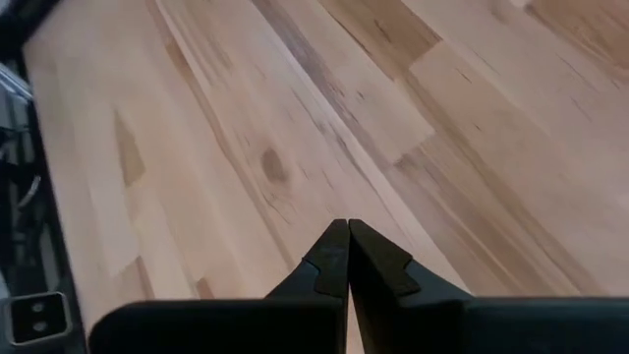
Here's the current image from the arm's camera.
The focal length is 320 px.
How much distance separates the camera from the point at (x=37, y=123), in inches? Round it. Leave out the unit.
16
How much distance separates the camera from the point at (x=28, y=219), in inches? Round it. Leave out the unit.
14
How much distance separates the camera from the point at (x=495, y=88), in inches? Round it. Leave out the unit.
8
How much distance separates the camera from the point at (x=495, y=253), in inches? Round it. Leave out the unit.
7
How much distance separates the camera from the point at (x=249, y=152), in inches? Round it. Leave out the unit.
10
